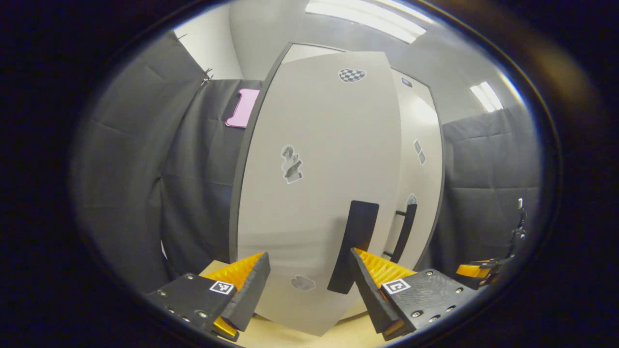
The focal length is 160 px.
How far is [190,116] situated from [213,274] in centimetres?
117.2

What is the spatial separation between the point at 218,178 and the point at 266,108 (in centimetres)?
69.9

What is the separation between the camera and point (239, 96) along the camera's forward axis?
2.884 feet

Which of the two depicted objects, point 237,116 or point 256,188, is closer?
point 256,188

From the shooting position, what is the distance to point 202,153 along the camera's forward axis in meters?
0.792

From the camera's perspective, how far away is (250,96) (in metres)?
0.882

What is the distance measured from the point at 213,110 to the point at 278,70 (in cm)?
79.5

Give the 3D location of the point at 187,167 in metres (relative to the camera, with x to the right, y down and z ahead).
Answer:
(-0.753, -0.066, 0.749)

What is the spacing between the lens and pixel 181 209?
2.336ft

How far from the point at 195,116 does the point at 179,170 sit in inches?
16.99

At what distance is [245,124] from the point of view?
0.876m

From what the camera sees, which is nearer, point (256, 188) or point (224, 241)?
point (256, 188)

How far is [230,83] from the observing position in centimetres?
86.9

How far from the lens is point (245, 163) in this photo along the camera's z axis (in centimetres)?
30.0

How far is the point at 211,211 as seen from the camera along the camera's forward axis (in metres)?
0.782

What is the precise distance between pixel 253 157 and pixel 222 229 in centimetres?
76.2

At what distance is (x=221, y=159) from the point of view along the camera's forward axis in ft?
2.717

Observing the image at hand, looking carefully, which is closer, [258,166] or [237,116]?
[258,166]

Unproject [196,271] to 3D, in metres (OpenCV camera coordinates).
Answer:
(-0.796, 0.764, 0.671)

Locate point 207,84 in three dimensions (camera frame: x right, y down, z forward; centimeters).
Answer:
(-80.6, -84.7, 82.4)

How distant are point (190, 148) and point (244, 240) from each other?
85.9 centimetres
